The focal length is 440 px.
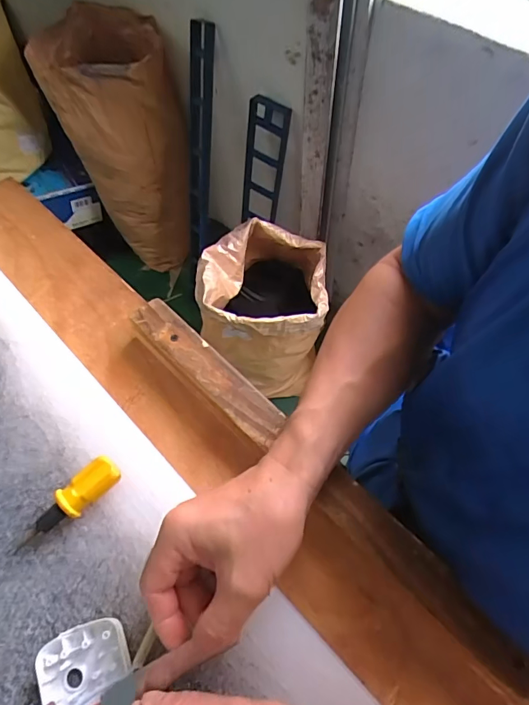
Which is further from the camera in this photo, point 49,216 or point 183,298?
point 183,298

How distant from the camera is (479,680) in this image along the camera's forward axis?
33.8cm

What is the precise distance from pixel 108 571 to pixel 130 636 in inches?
1.89

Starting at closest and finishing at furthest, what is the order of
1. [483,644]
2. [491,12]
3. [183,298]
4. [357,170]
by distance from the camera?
[483,644]
[491,12]
[357,170]
[183,298]

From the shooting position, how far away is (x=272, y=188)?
128.8 cm

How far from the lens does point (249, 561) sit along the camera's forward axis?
25.4 centimetres

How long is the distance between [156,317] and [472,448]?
1.034 ft

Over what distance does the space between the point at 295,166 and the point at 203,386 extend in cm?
97.4

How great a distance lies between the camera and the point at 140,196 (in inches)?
57.76

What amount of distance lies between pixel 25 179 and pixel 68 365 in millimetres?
1381

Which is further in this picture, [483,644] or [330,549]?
[330,549]

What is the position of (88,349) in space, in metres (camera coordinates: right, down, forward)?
(-0.194, -0.003, 0.486)

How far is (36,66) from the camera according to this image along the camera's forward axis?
1.147 m

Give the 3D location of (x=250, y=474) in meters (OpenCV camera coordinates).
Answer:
(-0.009, 0.082, 0.296)

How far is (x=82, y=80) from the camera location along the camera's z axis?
1.144 meters

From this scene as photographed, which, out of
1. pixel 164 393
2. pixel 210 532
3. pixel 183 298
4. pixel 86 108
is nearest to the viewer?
pixel 210 532

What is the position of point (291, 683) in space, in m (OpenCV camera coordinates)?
(0.018, 0.228, 0.302)

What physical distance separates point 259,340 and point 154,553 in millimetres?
887

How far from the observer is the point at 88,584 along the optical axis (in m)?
0.335

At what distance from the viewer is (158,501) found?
1.177 feet

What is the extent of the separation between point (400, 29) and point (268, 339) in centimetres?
69.4

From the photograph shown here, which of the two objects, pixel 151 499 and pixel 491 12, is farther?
pixel 491 12

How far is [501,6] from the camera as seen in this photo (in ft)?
2.758
